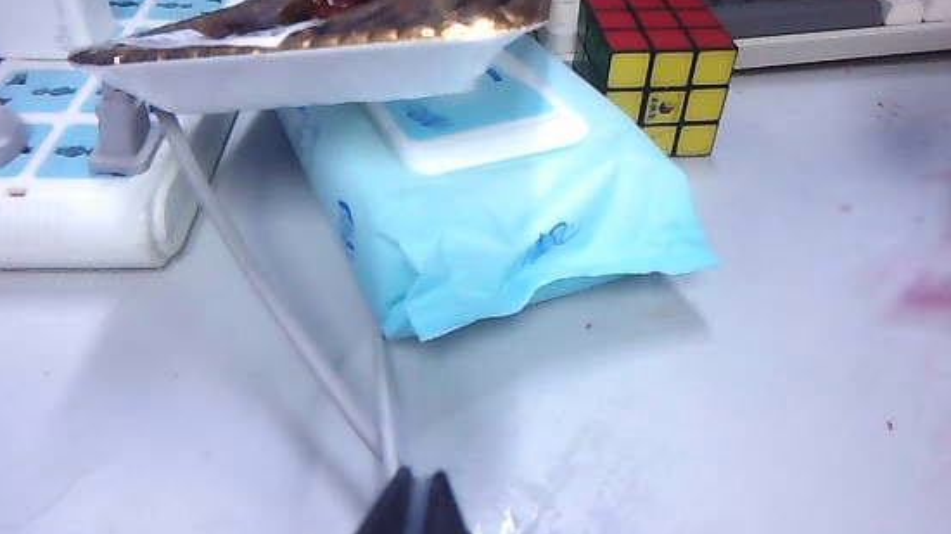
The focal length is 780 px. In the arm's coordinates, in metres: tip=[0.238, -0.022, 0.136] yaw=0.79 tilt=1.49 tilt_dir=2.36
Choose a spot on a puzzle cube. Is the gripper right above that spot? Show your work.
Puzzle cube: at (659, 68)
Going straight down, the gripper lands: below the picture
Offset right in the picture ≈ 0.075 m
Offset up in the picture ≈ 0.240 m
Picture right, in the arm's axes = (cos(yaw), sin(yaw)) = (cos(0.79), sin(0.79)) = (0.704, 0.710)
Picture up, in the arm's axes = (-sin(yaw), cos(yaw)) = (-0.710, 0.704)
Move = offset right × picture right + offset up × picture up = 0.075 × (0.704, 0.710) + 0.240 × (-0.710, 0.704) = (-0.118, 0.222) m
Goal = tip + move = (0.238, -0.022) + (-0.118, 0.222) = (0.120, 0.200) m
Length of the move = √((-0.118)² + 0.222²) = 0.251 m
Lined up (within 0.02 m)? 0.251 ≥ 0.02, so no
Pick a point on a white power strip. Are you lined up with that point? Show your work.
White power strip: at (33, 180)
Going straight down, the gripper lands: below the picture
Offset right in the picture ≈ -0.157 m
Offset up in the picture ≈ 0.171 m
Picture right, in the arm's axes = (cos(yaw), sin(yaw)) = (cos(0.79), sin(0.79)) = (0.704, 0.710)
Picture up, in the arm's axes = (-sin(yaw), cos(yaw)) = (-0.710, 0.704)
Move = offset right × picture right + offset up × picture up = -0.157 × (0.704, 0.710) + 0.171 × (-0.710, 0.704) = (-0.232, 0.009) m
Goal = tip + move = (0.238, -0.022) + (-0.232, 0.009) = (0.006, -0.013) m
Length of the move = √((-0.232)² + 0.009²) = 0.232 m
Lined up (within 0.02 m)? 0.232 ≥ 0.02, so no
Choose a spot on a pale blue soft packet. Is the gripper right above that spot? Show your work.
Pale blue soft packet: at (517, 215)
Going straight down, the gripper lands: below the picture
Offset right in the picture ≈ 0.015 m
Offset up in the picture ≈ 0.140 m
Picture right, in the arm's axes = (cos(yaw), sin(yaw)) = (cos(0.79), sin(0.79)) = (0.704, 0.710)
Picture up, in the arm's axes = (-sin(yaw), cos(yaw)) = (-0.710, 0.704)
Move = offset right × picture right + offset up × picture up = 0.015 × (0.704, 0.710) + 0.140 × (-0.710, 0.704) = (-0.089, 0.109) m
Goal = tip + move = (0.238, -0.022) + (-0.089, 0.109) = (0.149, 0.087) m
Length of the move = √((-0.089)² + 0.109²) = 0.141 m
Lined up (within 0.02 m)? 0.141 ≥ 0.02, so no
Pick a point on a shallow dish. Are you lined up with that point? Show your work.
Shallow dish: at (346, 40)
Going straight down, the gripper lands: below the picture
Offset right in the picture ≈ -0.032 m
Offset up in the picture ≈ 0.134 m
Picture right, in the arm's axes = (cos(yaw), sin(yaw)) = (cos(0.79), sin(0.79)) = (0.704, 0.710)
Picture up, in the arm's axes = (-sin(yaw), cos(yaw)) = (-0.710, 0.704)
Move = offset right × picture right + offset up × picture up = -0.032 × (0.704, 0.710) + 0.134 × (-0.710, 0.704) = (-0.118, 0.072) m
Goal = tip + move = (0.238, -0.022) + (-0.118, 0.072) = (0.120, 0.050) m
Length of the move = √((-0.118)² + 0.072²) = 0.138 m
Lined up (within 0.02 m)? 0.138 ≥ 0.02, so no
